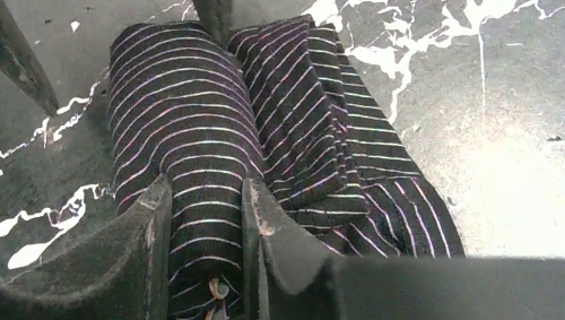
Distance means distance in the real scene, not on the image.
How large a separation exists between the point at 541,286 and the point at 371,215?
0.12m

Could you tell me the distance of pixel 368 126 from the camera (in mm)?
173

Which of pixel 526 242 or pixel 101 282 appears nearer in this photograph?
pixel 101 282

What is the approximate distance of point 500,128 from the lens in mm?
188

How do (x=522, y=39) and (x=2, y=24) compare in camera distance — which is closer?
(x=2, y=24)

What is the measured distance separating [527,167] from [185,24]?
13.2 cm

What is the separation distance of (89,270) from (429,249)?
10.6 centimetres

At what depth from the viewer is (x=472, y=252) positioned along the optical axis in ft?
0.57

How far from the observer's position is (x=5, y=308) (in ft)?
0.12

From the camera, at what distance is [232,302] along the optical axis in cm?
13.9

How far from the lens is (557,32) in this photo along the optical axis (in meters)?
0.20

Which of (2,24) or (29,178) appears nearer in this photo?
(2,24)

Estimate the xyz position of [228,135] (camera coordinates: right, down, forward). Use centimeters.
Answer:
(-1.7, -0.8, 15.0)

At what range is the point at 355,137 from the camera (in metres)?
0.17

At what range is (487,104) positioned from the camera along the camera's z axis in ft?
0.63

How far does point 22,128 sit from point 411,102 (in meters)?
0.16

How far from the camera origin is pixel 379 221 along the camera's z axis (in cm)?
15.7

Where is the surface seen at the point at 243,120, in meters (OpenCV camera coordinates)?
(-0.013, -0.013, 0.157)

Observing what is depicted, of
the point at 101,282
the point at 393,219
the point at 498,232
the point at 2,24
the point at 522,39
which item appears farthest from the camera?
the point at 522,39

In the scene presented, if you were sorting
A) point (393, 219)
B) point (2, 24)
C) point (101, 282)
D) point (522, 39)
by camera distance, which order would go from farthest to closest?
point (522, 39)
point (393, 219)
point (2, 24)
point (101, 282)

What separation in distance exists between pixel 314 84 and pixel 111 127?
7.2 cm

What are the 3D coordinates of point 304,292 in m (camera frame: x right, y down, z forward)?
(0.002, 0.011, 0.042)

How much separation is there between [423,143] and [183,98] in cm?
9.1
